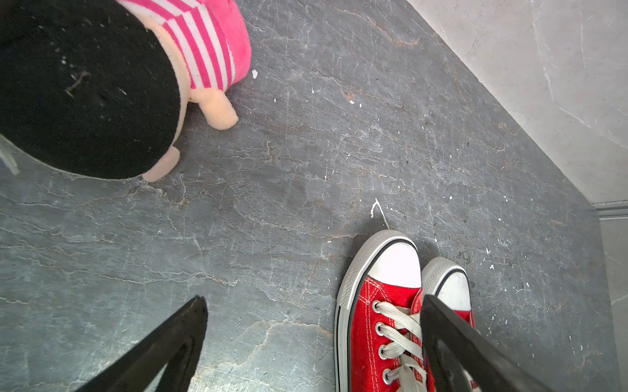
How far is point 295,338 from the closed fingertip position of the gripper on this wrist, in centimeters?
14.2

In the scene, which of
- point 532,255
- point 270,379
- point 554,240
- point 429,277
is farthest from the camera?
point 554,240

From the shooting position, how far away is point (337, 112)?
283 millimetres

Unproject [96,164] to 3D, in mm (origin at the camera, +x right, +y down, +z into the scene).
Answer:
(-126, -12, 127)

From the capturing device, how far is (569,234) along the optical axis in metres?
0.517

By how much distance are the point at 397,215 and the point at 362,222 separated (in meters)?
0.059

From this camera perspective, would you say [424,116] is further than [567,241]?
No

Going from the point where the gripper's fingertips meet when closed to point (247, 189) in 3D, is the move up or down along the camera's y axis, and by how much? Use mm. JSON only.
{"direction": "up", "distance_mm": 48}

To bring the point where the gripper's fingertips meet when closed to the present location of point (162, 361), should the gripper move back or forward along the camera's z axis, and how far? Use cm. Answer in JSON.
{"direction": "back", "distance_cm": 2.6}

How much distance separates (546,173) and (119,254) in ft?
2.622

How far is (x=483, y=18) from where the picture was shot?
0.413 metres

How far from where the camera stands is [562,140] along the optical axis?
0.549 metres

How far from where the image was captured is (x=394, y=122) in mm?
327

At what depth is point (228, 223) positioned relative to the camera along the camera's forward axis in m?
0.202

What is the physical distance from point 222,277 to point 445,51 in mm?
528

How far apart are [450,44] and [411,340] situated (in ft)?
1.737

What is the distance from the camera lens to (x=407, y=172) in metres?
0.317

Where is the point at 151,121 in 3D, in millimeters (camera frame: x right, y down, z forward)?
(-101, -38, 136)

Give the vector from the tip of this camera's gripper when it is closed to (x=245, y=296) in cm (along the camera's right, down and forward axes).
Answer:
(-6.1, 4.1, 10.1)

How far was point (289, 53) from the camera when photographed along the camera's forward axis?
26.8cm

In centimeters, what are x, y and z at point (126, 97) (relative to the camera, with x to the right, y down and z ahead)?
(-10.2, -4.6, 12.0)

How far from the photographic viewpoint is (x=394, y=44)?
1.195ft

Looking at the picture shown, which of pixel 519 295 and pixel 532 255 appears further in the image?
pixel 532 255

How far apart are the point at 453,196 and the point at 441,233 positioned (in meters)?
0.068

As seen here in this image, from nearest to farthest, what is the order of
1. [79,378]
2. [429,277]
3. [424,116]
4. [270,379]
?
[79,378] → [270,379] → [429,277] → [424,116]

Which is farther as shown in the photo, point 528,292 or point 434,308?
point 528,292

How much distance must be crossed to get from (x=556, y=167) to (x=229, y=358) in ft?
2.666
